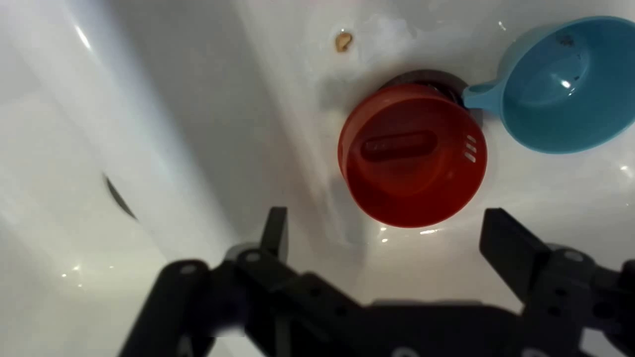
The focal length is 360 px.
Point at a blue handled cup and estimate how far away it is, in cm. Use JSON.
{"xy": [570, 89], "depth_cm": 30.0}
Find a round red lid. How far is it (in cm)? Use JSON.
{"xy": [412, 164], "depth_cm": 35.9}
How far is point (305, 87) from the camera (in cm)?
33.7
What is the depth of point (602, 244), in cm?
32.9
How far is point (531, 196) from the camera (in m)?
0.367
